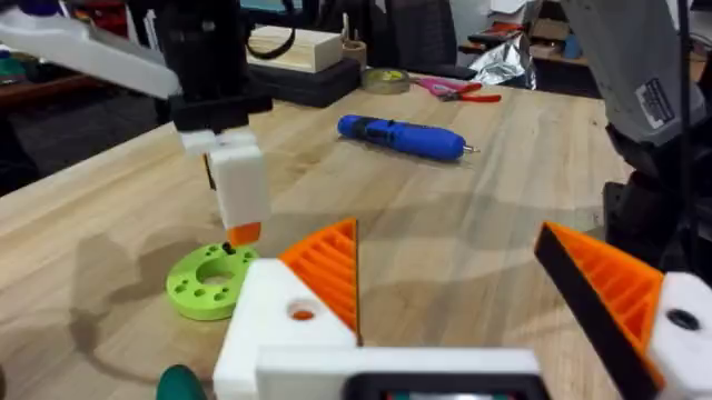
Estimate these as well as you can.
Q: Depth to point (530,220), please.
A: 48.6 centimetres
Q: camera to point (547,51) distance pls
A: 184.1 centimetres
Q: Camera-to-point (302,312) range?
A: 14.1 centimetres
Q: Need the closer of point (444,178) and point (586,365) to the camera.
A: point (586,365)
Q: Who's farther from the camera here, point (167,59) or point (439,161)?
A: point (439,161)
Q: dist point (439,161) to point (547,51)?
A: 157.8 centimetres
